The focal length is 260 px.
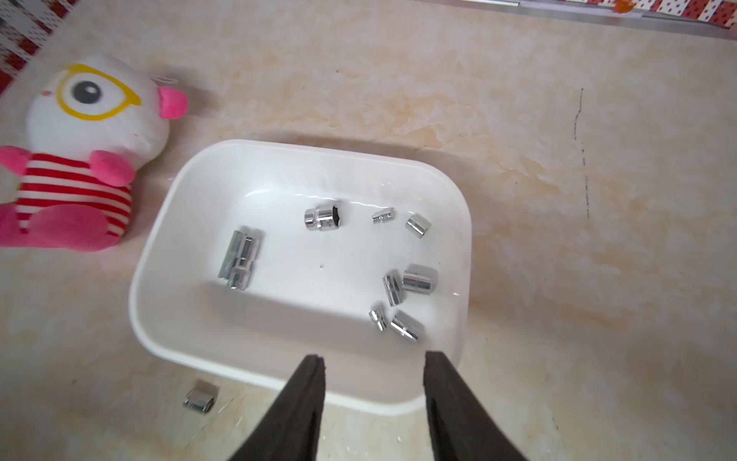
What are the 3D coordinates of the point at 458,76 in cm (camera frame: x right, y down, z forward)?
(10.7, -17.0, 31.3)

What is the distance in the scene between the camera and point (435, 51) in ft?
1.077

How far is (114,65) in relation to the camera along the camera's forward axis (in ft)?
0.836

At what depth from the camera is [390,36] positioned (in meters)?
0.343

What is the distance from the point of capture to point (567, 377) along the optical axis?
0.699 ft

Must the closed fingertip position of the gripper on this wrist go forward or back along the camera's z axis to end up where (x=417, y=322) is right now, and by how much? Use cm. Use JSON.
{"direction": "forward", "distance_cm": 13.5}

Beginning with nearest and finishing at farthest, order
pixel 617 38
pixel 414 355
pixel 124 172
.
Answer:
1. pixel 414 355
2. pixel 124 172
3. pixel 617 38

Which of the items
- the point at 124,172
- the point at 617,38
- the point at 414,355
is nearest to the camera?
the point at 414,355

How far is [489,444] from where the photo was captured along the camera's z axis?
0.196 feet

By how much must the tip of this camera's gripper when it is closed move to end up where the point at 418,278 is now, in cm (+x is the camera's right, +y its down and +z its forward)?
(4.2, -0.8, 13.6)

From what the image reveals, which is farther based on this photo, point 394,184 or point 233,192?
point 233,192

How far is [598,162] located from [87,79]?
503 millimetres

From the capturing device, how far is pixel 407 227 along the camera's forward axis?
0.254 meters

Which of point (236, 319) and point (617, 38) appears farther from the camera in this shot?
point (617, 38)

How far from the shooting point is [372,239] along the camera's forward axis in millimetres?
257

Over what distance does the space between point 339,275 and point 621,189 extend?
0.289 meters

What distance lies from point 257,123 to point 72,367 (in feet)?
0.965

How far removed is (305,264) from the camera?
256mm

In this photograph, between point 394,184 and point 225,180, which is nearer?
point 394,184

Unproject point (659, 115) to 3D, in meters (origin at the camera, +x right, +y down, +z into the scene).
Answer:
(0.310, -0.111, 0.276)

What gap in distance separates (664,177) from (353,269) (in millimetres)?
319

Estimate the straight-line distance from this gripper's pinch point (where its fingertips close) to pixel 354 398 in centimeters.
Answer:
8.4

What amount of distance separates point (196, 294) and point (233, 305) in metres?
0.034

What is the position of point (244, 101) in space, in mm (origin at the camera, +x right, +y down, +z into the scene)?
(-161, -148, 328)

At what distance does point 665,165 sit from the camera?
25.9 cm

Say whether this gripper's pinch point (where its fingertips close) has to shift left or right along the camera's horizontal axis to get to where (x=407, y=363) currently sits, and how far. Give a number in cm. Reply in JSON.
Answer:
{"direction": "right", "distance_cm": 3.1}

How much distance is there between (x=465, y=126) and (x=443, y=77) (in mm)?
71
